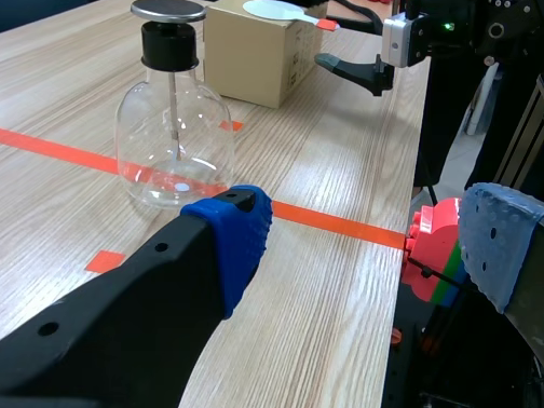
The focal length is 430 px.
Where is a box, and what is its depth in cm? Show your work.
Position in the image: (259, 58)
Edges: (212, 5), (295, 88)
Apparent span = √((295 - 212)² + (88 - 5)²) = 117 px
True span ≈ 13.7 cm
Depth = focal length · true span / apparent span = 430 · 13.7 / 117 = 50.4 cm
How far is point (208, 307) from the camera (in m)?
0.11
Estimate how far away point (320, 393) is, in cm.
24.8
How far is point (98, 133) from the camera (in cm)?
42.8
